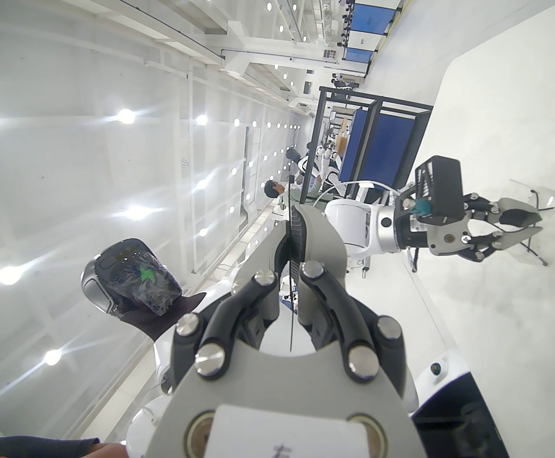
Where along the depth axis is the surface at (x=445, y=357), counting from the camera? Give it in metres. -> 0.762 metres
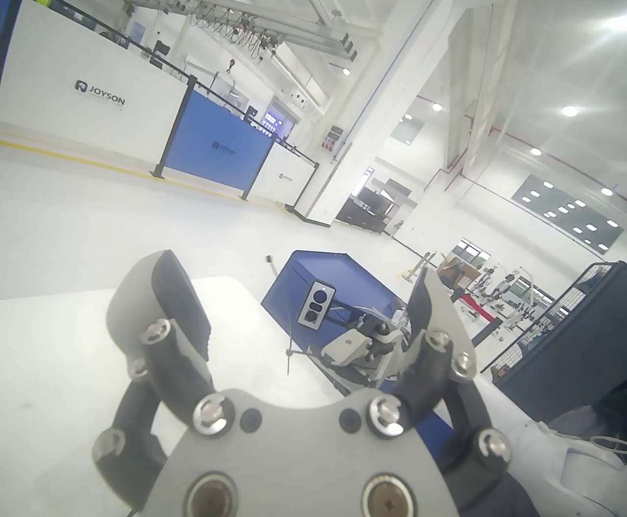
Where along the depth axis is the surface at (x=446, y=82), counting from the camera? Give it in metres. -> 4.596 metres
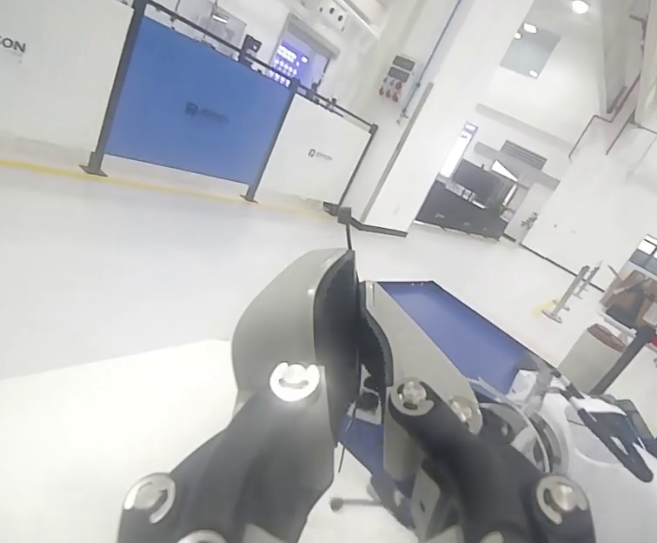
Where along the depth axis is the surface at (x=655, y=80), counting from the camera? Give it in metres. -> 5.534 metres
